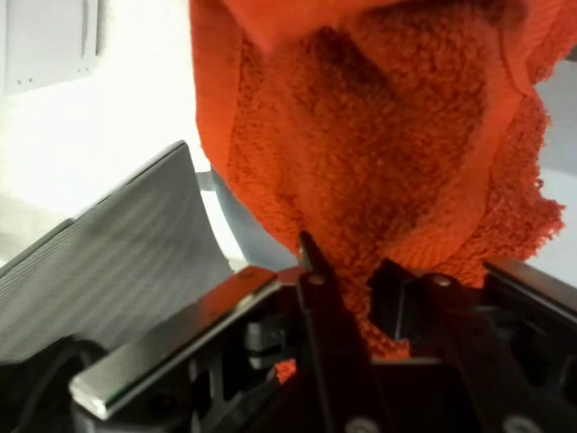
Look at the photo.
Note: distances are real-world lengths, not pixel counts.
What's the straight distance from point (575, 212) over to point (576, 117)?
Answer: 10.9 cm
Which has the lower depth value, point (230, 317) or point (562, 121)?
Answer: Point (230, 317)
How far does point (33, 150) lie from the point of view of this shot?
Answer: 118.0 cm
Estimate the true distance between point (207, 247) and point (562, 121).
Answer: 39.9 cm
